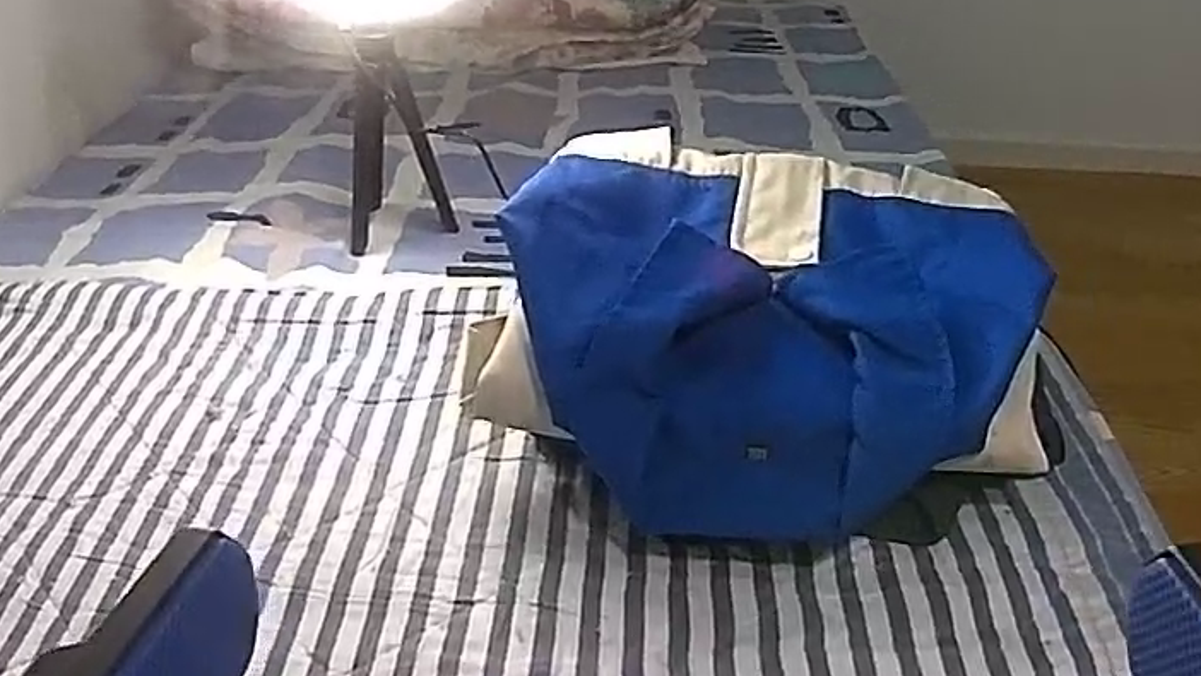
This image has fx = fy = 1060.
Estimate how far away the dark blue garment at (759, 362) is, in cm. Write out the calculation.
Actual size ≈ 24.5 cm
Opposite edges: (528, 333), (1002, 393)
Apparent size = √((1002 − 528)² + (393 − 333)²) = 478 px
Distance = focal length × actual size / apparent size = 1060 × 24.5 / 478 = 54.3 cm
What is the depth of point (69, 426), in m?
0.560
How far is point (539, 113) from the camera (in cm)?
110.1
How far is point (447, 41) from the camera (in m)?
1.294
